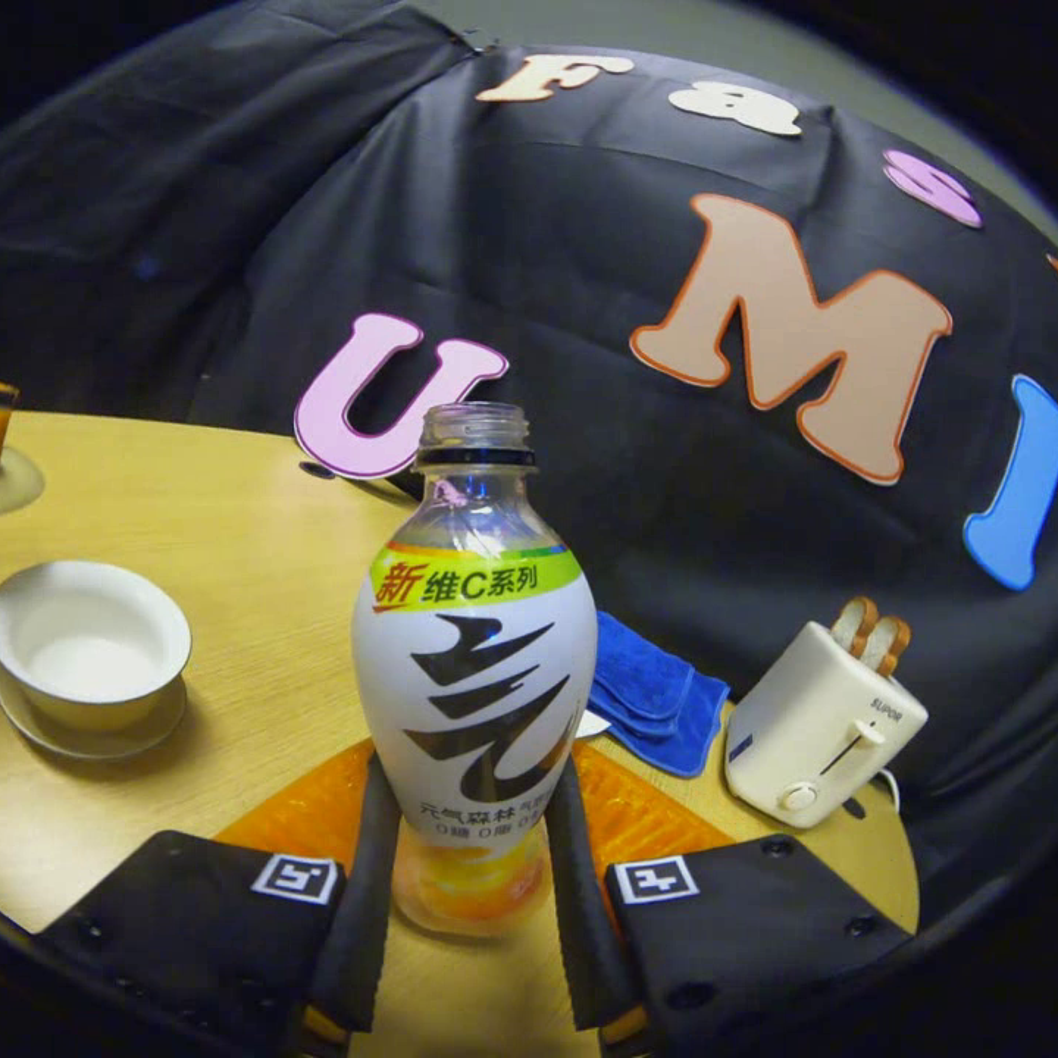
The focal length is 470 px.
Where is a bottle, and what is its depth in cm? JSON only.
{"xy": [473, 612], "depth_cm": 7.8}
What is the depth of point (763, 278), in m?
0.40
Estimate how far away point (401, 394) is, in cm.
69.2
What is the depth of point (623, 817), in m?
0.09
